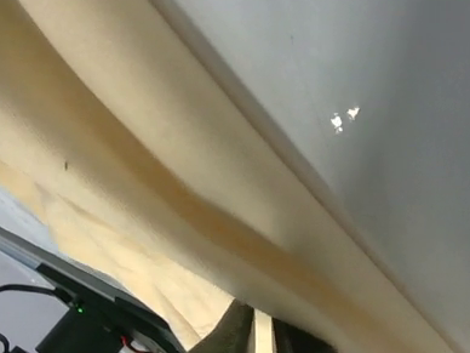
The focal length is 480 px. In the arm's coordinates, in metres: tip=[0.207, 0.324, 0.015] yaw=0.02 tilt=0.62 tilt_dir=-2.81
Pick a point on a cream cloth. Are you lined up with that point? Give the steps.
Cream cloth: at (126, 151)
Spot straight below the gripper: (272, 288)
Gap right in the image ≈ -0.040 m
Gap up in the image ≈ 0.048 m
Image right, in the arm's axes = (cos(yaw), sin(yaw)) = (cos(0.02), sin(0.02)) = (1.000, 0.020)
Image up, in the arm's axes = (-sin(yaw), cos(yaw)) = (-0.020, 1.000)
Move = gap right * image right + gap up * image up = -0.040 * (1.000, 0.020) + 0.048 * (-0.020, 1.000) = (-0.041, 0.047) m
New position = tip + move = (0.207, 0.324) + (-0.041, 0.047) = (0.166, 0.371) m
Length of the move = sqrt((-0.041)^2 + 0.047^2) = 0.062 m
Lined up (within 0.02 m)? 0.062 >= 0.02, so no
